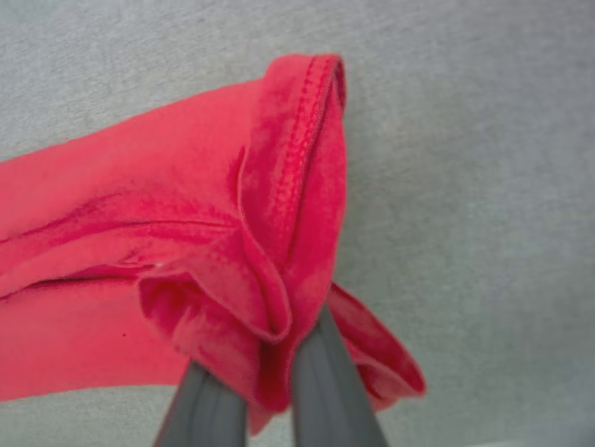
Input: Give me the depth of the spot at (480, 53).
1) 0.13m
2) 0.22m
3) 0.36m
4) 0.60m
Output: 1
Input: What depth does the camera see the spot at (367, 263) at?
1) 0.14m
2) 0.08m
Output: 1
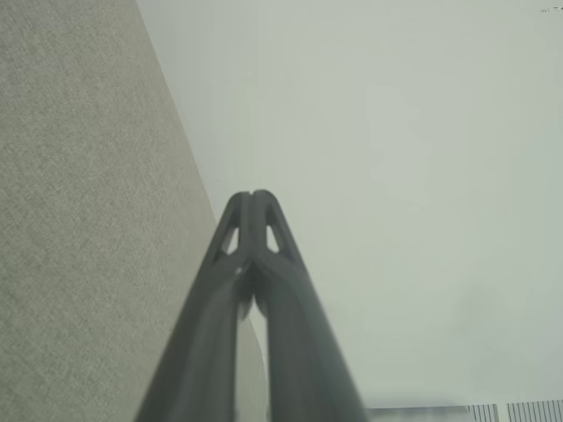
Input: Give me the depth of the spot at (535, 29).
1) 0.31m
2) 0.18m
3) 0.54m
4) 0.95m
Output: 3
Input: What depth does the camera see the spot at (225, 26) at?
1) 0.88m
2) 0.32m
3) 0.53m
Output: 3
